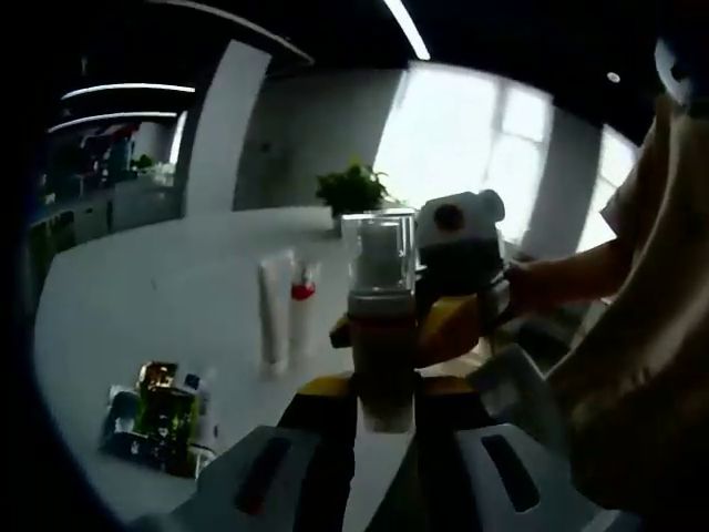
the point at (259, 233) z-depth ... 85 centimeters
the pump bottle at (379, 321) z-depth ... 9 centimeters
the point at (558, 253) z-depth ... 184 centimeters
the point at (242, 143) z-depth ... 216 centimeters
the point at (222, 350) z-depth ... 30 centimeters
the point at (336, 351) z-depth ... 39 centimeters
